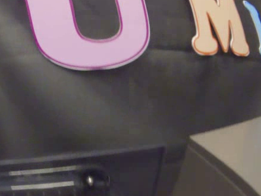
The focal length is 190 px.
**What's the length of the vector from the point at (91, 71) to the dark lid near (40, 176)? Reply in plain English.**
Close to 30.9 centimetres.

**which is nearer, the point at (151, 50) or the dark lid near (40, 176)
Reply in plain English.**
It looks like the dark lid near (40, 176) is nearer.

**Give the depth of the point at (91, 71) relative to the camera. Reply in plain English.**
44.3 centimetres or so.

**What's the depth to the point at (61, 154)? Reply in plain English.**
47.5 centimetres from the camera.

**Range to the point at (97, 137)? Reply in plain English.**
Looks like 49.2 centimetres.

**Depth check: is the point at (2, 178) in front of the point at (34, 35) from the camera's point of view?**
Yes

